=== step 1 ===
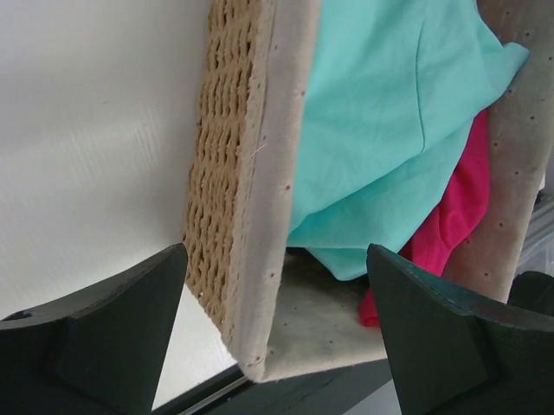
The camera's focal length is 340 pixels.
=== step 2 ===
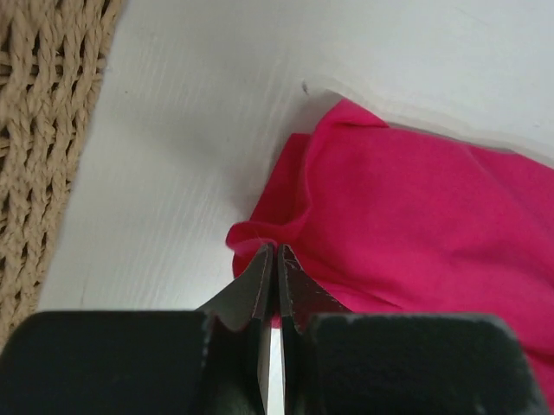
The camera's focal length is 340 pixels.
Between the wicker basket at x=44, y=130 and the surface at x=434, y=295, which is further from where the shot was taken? the surface at x=434, y=295
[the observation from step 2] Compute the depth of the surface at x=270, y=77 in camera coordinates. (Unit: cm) ~17.9 centimetres
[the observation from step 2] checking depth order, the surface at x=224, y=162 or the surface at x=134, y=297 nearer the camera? the surface at x=224, y=162
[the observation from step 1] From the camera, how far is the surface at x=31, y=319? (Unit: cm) ~7.0 centimetres
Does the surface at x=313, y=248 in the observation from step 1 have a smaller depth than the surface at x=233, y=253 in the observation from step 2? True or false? false
